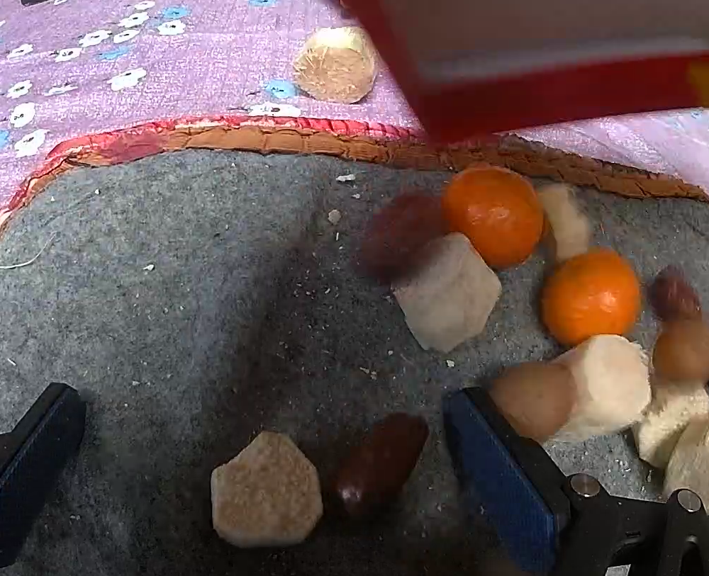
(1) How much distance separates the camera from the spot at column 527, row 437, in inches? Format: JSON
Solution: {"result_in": 3.6}
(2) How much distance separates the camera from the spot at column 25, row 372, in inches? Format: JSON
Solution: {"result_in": 3.9}
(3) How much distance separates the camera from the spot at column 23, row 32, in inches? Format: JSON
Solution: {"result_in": 9.2}
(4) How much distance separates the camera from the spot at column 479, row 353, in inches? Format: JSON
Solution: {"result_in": 5.2}
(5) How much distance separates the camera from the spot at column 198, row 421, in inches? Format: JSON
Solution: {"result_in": 4.1}
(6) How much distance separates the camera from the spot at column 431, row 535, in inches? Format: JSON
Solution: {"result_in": 3.9}
